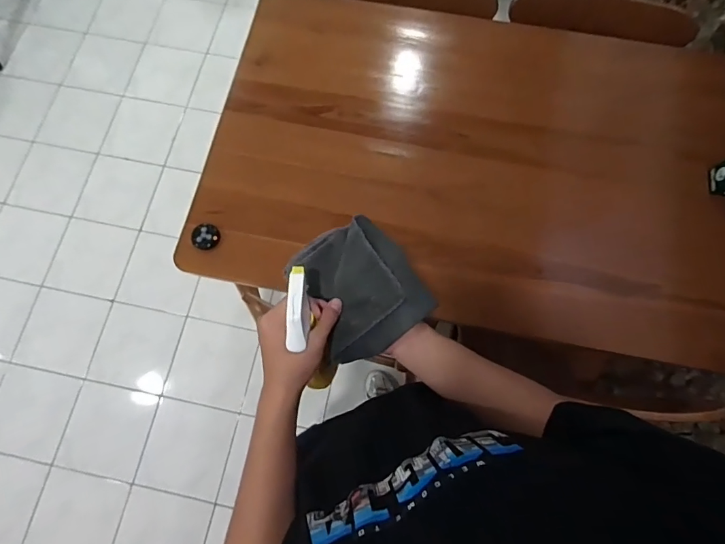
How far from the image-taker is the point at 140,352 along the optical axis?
1614 mm

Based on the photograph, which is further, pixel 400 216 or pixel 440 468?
pixel 400 216

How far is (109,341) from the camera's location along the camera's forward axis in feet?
5.135

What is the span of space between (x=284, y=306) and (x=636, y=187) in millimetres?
902

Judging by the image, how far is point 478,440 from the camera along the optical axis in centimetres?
35.4

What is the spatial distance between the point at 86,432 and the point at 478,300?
147.1cm

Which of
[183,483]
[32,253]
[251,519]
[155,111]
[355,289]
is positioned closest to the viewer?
[251,519]

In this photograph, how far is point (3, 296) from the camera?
162.6cm

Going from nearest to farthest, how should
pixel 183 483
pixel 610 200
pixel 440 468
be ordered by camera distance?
pixel 440 468
pixel 610 200
pixel 183 483

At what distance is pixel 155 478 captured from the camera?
4.538ft

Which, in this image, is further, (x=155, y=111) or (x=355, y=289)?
(x=155, y=111)

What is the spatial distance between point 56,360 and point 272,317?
144.9 cm

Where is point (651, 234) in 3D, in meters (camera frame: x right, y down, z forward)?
(0.666, -0.085, 0.967)

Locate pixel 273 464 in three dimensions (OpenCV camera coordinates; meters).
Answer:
(-0.099, 0.212, 0.463)

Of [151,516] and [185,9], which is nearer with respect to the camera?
[151,516]

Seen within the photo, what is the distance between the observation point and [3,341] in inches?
63.35

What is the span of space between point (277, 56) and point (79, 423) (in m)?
1.405

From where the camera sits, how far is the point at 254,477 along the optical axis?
0.455 meters

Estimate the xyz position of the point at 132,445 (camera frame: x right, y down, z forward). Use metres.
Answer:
(-0.852, 0.643, 1.561)

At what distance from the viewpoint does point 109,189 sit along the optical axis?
5.435ft

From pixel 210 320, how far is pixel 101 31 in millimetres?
1420

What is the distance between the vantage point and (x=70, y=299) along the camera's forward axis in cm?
152.9

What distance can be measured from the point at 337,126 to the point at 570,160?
59.1 centimetres
